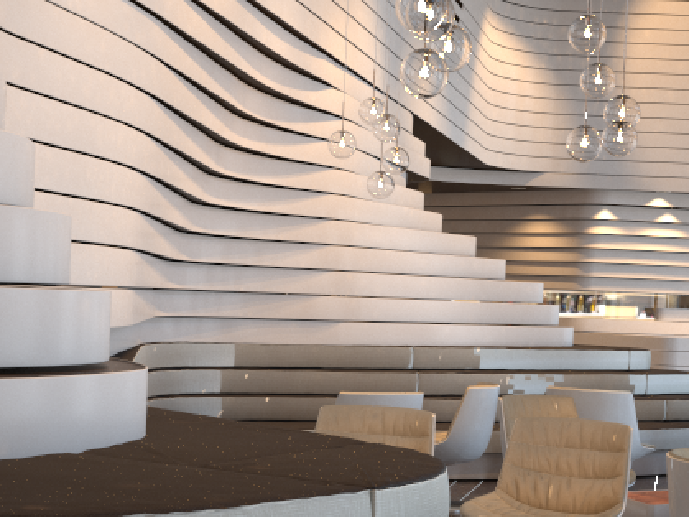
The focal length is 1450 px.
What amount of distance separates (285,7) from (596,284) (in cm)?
1078

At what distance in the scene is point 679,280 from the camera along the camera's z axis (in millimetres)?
19621

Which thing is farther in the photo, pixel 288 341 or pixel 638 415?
pixel 638 415

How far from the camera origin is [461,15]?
15204 mm

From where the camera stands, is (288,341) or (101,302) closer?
(101,302)

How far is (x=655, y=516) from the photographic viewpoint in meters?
6.54

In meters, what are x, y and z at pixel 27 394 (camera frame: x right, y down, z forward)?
(-0.64, 0.28, 2.93)

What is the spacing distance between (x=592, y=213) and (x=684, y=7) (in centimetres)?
273

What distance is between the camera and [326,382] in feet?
33.5

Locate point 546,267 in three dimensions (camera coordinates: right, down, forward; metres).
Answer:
(2.66, 0.13, 19.07)

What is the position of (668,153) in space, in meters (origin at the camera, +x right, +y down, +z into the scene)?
(4.01, -1.28, 18.08)

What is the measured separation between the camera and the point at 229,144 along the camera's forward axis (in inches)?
356

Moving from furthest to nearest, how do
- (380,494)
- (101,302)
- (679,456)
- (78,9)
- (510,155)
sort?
(510,155)
(78,9)
(679,456)
(101,302)
(380,494)

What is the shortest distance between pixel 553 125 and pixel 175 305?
31.4 ft

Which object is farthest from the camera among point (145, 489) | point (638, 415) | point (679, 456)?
point (638, 415)

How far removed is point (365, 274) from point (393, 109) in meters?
2.02

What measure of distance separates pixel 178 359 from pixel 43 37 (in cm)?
434

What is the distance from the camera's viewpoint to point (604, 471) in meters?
6.18

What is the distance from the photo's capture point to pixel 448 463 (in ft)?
28.5

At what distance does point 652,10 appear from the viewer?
18.1 m

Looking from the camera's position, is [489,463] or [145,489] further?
[489,463]

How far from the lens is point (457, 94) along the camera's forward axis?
15.2 meters

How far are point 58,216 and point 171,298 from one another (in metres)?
6.04
